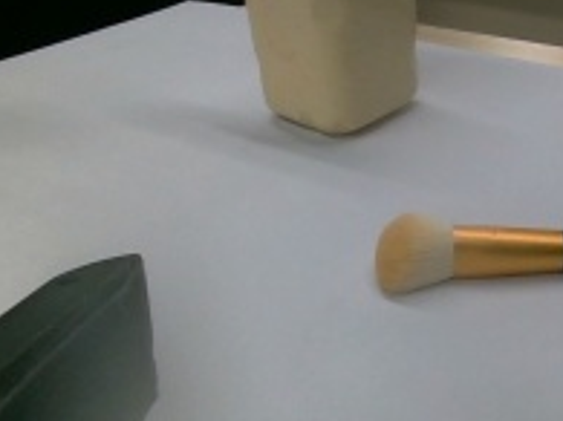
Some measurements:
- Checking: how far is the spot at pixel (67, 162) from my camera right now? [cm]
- roughly 40.8 centimeters
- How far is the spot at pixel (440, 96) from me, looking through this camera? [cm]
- roughly 41.6 centimeters
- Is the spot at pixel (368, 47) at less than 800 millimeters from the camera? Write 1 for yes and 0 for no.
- 1
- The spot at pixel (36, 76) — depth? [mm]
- roughly 558 millimeters
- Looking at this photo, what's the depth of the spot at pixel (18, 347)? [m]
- roughly 0.071 meters
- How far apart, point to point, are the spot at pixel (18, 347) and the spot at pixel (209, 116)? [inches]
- roughly 14.9 inches
